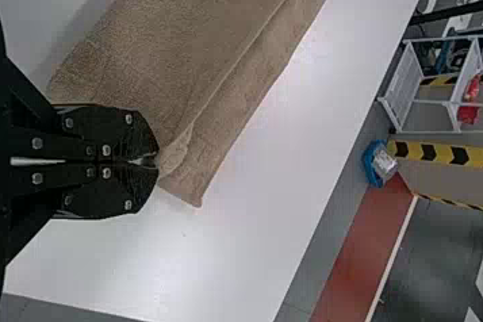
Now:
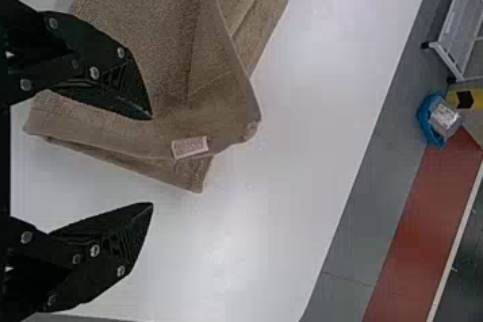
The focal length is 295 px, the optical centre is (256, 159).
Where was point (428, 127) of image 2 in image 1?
[370, 169]
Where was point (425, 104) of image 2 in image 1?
[370, 149]
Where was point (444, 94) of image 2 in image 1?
[386, 142]
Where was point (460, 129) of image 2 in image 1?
[396, 174]
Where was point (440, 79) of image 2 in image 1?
[384, 129]
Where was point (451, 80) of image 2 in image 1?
[392, 131]
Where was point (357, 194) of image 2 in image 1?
hidden
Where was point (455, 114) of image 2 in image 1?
[393, 161]
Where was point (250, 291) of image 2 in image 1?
[233, 300]
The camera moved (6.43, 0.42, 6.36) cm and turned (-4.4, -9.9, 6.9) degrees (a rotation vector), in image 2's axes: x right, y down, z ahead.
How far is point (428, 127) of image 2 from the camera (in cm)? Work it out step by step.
In image 1: (370, 169)
Lens distortion: small
Without the rotation = (370, 169) rotated by (4.4, 9.9, -6.9) degrees = (433, 128)
Disparity in x = 433 - 428 = 5 px, too small to triangulate
Depth by eye ~ 183.5 cm
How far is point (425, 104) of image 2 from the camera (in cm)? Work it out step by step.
In image 1: (370, 149)
Lens distortion: small
Without the rotation = (370, 149) rotated by (4.4, 9.9, -6.9) degrees = (431, 106)
Disparity in x = 431 - 425 = 6 px, too small to triangulate
Depth by eye ~ 180.6 cm
